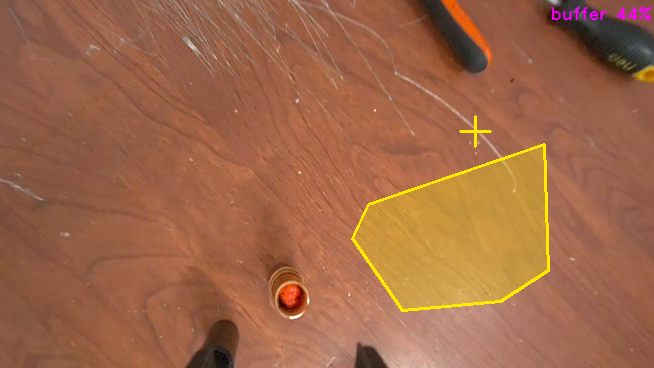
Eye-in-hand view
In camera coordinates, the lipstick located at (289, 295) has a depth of 18.8 cm.
